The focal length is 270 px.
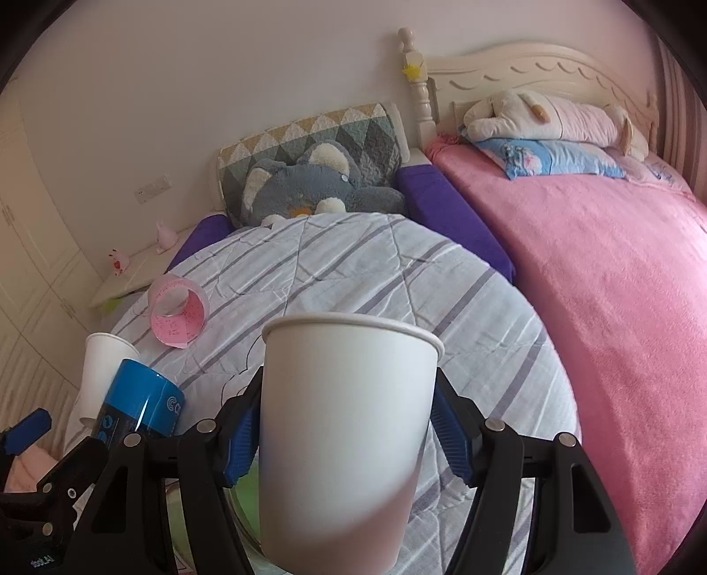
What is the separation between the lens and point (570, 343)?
1.017ft

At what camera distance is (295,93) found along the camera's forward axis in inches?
31.35

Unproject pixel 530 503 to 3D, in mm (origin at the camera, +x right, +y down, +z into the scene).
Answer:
(96, 105, 89)

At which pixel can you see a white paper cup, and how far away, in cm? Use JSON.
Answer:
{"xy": [344, 424], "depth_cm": 7.0}

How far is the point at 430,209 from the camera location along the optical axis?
1.853 feet

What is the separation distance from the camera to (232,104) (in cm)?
79.4

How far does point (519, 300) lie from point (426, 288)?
80 millimetres

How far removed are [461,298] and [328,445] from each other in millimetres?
167

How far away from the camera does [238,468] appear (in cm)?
6.5

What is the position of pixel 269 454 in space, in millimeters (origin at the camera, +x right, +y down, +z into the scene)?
(-25, 48, 75)

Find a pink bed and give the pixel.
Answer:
[596,274]

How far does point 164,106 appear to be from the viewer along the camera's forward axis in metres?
0.732

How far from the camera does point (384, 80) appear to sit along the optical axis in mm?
762

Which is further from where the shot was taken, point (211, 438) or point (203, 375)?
point (203, 375)

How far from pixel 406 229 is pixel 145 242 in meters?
1.557

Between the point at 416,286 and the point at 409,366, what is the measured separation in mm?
150

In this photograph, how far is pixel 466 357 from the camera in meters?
0.165

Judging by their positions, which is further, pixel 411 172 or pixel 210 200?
pixel 210 200

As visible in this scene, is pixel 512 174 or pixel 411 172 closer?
pixel 512 174
